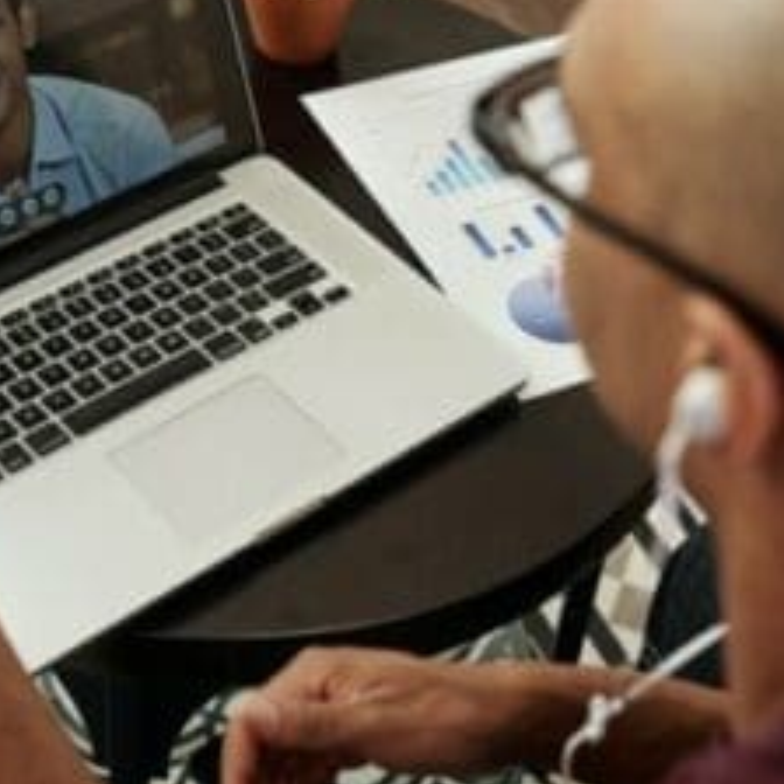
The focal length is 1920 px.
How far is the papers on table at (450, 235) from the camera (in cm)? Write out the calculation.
Edge pixels: (448, 60), (529, 398)
Actual size ≈ 23.4 cm
Size in pixels = √((529 - 448)² + (398 - 60)²) = 348 px
Depth = focal length · actual size / size in pixels = 1920 · 23.4 / 348 = 129.1 cm
